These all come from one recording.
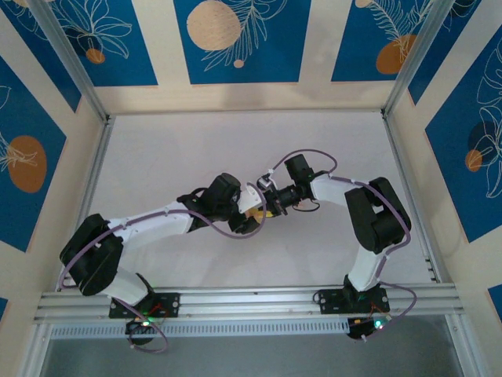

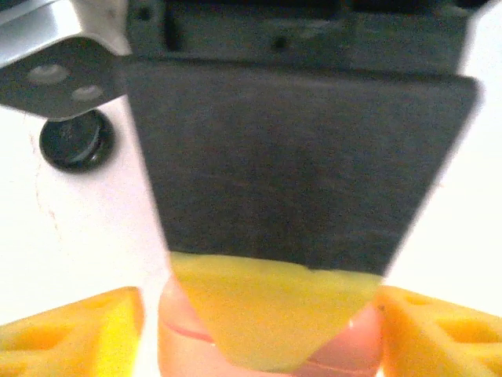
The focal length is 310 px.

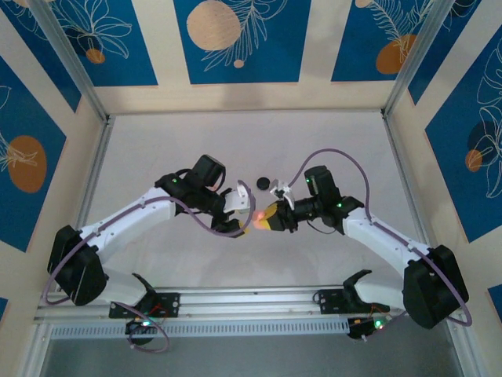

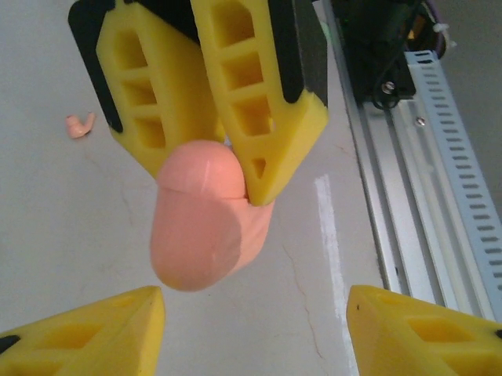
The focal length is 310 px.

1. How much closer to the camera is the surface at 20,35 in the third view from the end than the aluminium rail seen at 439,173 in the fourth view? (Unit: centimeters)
24 cm
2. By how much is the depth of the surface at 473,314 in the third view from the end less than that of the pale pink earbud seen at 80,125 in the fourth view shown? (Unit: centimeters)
22 cm
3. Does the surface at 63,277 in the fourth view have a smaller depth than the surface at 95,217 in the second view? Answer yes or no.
no
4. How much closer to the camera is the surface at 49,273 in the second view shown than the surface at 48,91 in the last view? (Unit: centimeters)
12 cm
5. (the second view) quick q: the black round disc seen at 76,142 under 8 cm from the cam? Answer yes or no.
no
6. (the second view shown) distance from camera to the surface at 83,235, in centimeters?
20 cm
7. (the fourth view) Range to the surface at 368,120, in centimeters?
33 cm
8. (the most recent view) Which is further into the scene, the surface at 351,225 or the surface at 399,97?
the surface at 399,97
